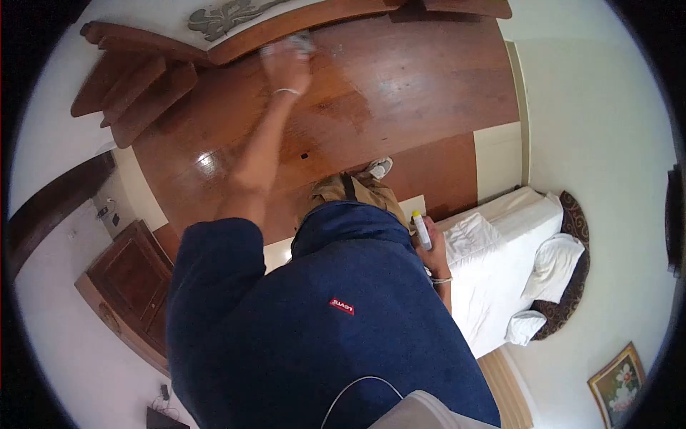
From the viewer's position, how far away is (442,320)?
0.795 ft

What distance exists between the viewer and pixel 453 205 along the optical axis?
1453mm

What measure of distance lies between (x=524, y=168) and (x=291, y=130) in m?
1.907

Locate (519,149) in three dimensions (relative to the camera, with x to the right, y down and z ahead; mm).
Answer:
(1454, -551, 1331)

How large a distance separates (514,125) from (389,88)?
148.0cm

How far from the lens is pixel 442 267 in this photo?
1.476 feet

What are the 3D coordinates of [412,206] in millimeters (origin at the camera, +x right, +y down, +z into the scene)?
(496, -56, 1530)

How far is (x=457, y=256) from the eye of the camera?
102.8 cm

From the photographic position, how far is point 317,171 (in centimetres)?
58.0

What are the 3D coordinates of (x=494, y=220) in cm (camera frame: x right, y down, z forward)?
(92.6, 2.9, 111.7)

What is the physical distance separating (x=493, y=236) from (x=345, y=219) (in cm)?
108.0

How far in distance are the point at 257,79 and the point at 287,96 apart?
12.8 cm

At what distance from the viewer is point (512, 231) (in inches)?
40.06

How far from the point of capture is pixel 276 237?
1.183 metres

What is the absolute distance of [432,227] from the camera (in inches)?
18.91

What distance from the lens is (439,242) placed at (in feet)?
1.521
